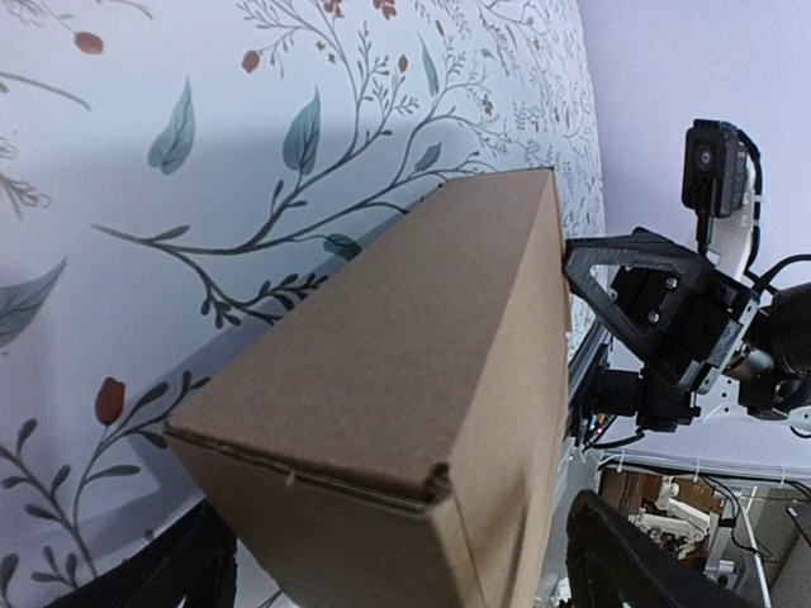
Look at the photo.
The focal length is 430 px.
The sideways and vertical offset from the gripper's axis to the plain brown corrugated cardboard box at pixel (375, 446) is 0.4 cm to the left and 4.4 cm up.
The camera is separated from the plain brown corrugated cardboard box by 5.7 cm.
